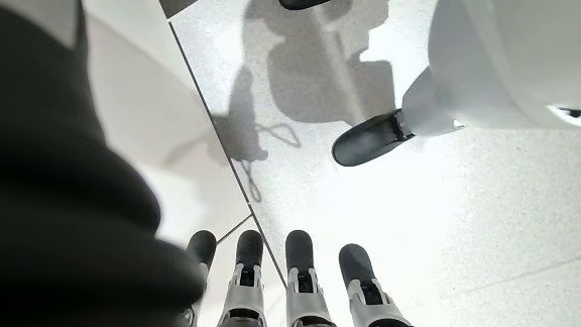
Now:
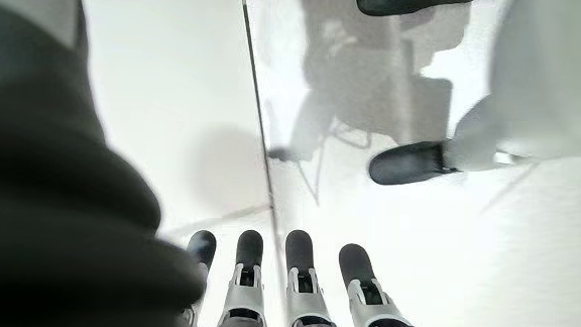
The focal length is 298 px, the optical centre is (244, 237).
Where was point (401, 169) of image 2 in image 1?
[363, 147]
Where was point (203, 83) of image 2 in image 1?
[153, 109]
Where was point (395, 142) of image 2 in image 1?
[349, 124]
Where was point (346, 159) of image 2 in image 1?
[309, 150]
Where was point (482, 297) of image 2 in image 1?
[464, 247]
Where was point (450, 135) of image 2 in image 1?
[398, 106]
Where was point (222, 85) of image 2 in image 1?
[172, 107]
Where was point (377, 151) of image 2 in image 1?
[335, 136]
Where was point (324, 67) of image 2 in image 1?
[264, 67]
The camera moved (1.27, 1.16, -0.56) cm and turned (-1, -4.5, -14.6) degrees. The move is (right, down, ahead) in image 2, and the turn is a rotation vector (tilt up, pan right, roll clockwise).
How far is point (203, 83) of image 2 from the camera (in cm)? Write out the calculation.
In image 1: (153, 109)
Lens distortion: small
Without the rotation = (153, 109) rotated by (1, 4.5, 14.6) degrees = (212, 89)
Disparity in x = 212 − 203 = 9 px, too small to triangulate
Estimated depth ≈ 38.2 cm
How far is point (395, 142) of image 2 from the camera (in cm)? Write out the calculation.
In image 1: (349, 124)
Lens distortion: small
Without the rotation = (349, 124) rotated by (1, 4.5, 14.6) degrees = (404, 148)
Disparity in x = 404 − 395 = 9 px, too small to triangulate
Estimated depth ≈ 53.9 cm
